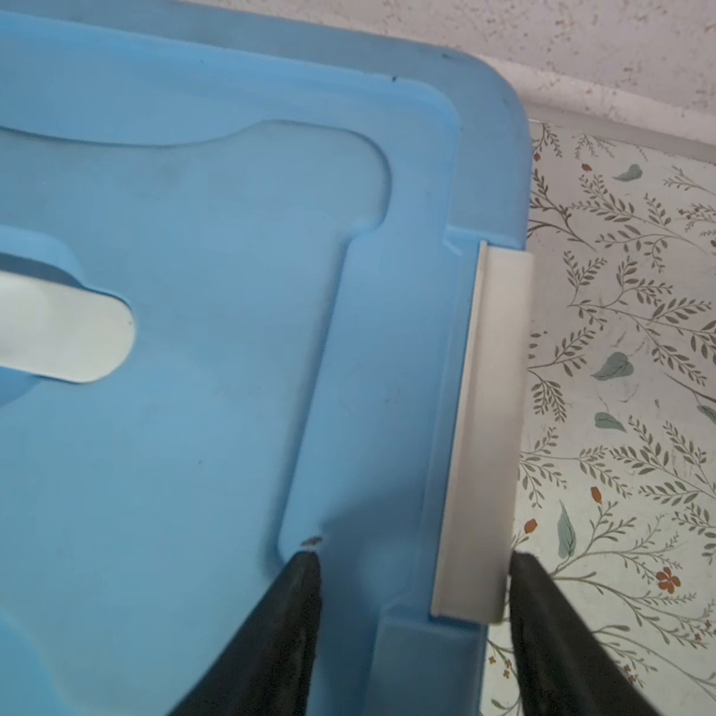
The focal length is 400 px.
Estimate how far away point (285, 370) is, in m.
0.110
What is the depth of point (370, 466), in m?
0.103
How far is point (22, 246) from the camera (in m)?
0.121
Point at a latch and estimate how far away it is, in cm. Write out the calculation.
Position in the image: (490, 434)
Endpoints: (455, 430), (520, 438)
Size in the image = √((520 − 455)² + (438 − 430)²) = 65 px
True size ≈ 1.7 cm
Depth = focal length × true size ÷ size in the image = 400 × 1.7 ÷ 65 = 10.5 cm
